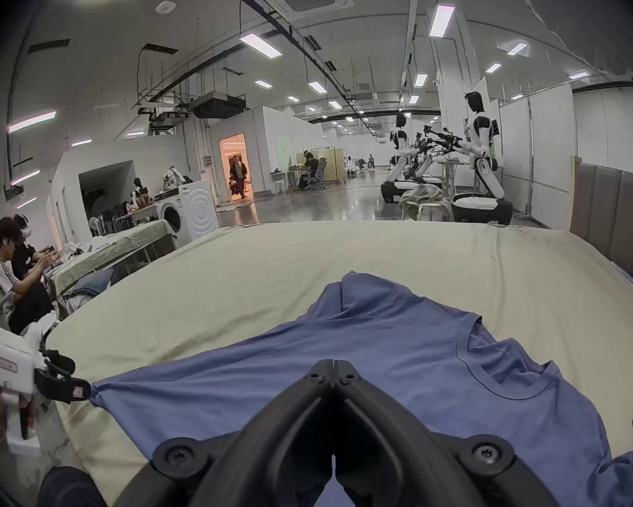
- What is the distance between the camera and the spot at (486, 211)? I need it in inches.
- 72.2 inches
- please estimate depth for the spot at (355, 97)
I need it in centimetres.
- 705.1 centimetres
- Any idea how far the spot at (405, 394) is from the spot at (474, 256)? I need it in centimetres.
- 49.4 centimetres
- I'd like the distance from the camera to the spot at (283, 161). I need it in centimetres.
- 750.1 centimetres
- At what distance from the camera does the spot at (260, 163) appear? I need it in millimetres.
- 7000 millimetres
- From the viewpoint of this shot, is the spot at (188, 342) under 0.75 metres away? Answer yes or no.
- yes
